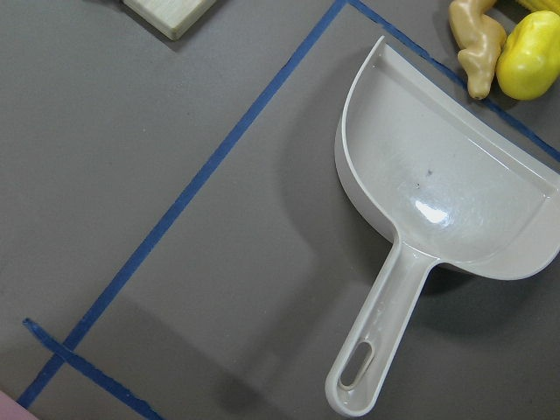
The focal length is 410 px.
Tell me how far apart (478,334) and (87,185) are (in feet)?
1.146

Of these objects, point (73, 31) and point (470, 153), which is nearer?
point (73, 31)

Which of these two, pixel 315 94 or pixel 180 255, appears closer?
pixel 180 255

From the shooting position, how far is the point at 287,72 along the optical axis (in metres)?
0.367

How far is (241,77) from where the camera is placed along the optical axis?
0.360 metres

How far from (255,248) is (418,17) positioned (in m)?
0.278

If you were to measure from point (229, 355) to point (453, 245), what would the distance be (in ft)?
0.702

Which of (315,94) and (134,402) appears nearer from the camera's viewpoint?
(134,402)

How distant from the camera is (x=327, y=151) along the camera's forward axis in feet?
1.180

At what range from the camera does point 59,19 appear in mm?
343

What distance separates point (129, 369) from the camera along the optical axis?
305 mm

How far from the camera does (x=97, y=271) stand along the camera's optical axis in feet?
1.028

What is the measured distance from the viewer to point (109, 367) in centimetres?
30.3

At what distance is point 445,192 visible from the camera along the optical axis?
1.212ft

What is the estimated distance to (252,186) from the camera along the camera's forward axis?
1.129 feet

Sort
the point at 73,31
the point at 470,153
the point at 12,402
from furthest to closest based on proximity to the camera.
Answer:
the point at 470,153, the point at 73,31, the point at 12,402

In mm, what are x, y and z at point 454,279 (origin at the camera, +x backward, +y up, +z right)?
(-357, -59, 152)

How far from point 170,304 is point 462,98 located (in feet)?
1.071

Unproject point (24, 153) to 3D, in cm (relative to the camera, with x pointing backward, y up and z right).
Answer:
(-32.0, 4.6, -20.2)

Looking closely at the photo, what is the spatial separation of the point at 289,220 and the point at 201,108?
0.402 feet

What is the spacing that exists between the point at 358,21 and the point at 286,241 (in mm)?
223

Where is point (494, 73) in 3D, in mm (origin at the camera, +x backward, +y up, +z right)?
(-398, 136, 210)

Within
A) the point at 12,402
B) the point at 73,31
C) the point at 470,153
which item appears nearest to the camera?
the point at 12,402
